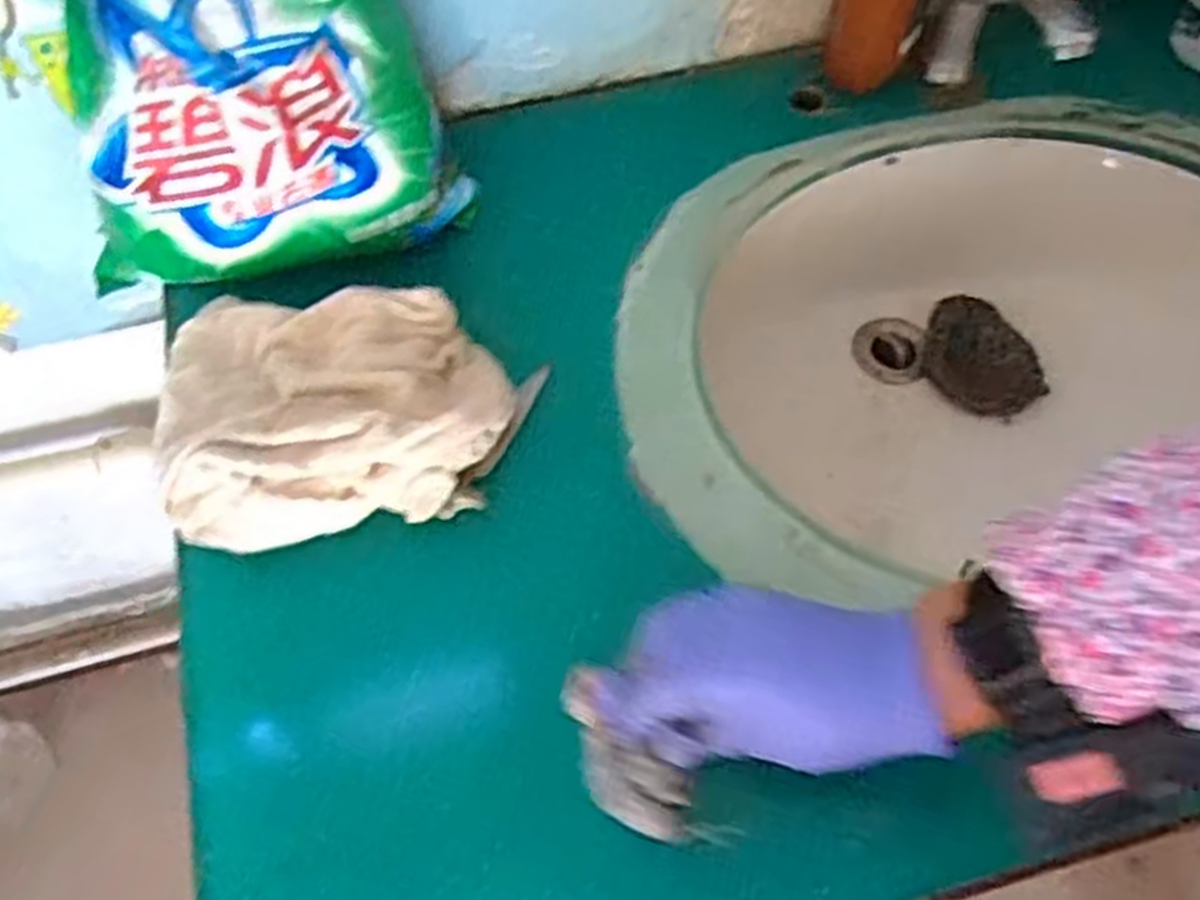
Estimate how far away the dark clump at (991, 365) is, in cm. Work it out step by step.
Opposite edges: (931, 308), (1029, 409)
Physical size ≈ 10.3 cm
Size in pixels = √((1029 - 931)² + (409 - 308)²) = 141 px
Focal length ≈ 1000 px
Depth = focal length × physical size / size in pixels = 1000 × 10.3 / 141 = 73.0 cm
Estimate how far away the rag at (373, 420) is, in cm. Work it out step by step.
Opposite edges: (155, 415), (543, 385)
Physical size ≈ 20.6 cm
Size in pixels = √((543 - 155)² + (415 - 385)²) = 389 px
Depth = focal length × physical size / size in pixels = 1000 × 20.6 / 389 = 53.0 cm
